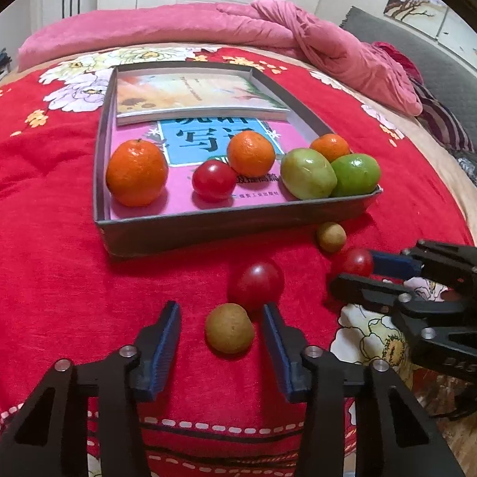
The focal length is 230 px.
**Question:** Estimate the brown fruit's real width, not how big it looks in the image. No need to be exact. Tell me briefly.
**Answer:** 0.03 m or so.

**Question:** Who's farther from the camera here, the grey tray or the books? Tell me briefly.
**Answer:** Looks like the books.

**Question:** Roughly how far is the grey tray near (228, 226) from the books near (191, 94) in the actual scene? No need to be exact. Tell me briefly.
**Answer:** Around 0.20 m, point to point.

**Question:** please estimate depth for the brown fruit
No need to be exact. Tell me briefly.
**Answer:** Looks like 0.11 m.

